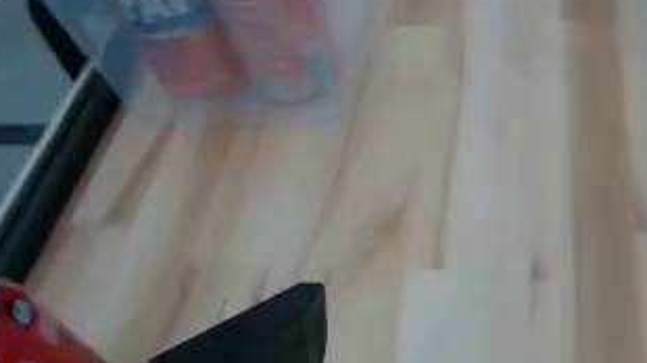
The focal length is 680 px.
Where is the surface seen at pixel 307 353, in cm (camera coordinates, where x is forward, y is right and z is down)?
(9.7, -0.2, 2.4)

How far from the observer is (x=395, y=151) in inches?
17.46

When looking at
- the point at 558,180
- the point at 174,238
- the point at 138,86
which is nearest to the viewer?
the point at 558,180

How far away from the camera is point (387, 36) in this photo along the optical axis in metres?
0.519

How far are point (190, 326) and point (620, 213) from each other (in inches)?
10.02

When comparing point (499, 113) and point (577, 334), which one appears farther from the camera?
point (499, 113)

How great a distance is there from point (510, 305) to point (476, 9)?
0.260m

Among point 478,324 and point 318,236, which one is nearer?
point 478,324

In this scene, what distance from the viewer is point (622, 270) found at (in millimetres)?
350

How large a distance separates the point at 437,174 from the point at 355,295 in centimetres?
9.6

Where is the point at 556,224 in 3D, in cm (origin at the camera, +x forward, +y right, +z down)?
(38.0, 13.6, 2.5)

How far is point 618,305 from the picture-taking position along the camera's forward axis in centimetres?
33.9

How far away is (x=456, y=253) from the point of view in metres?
0.384

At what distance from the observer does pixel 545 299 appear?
35.1cm

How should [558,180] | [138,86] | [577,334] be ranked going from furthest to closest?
[138,86] → [558,180] → [577,334]

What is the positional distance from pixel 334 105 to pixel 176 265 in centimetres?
15.1

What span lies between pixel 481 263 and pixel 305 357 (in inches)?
11.58

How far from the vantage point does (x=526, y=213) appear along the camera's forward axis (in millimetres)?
390

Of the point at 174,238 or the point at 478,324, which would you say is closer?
the point at 478,324

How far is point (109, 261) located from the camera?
0.439 m

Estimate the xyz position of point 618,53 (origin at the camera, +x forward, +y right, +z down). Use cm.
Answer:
(45.6, 21.0, -9.3)

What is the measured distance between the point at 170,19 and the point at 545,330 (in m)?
0.281

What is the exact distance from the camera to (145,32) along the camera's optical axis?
1.431 ft
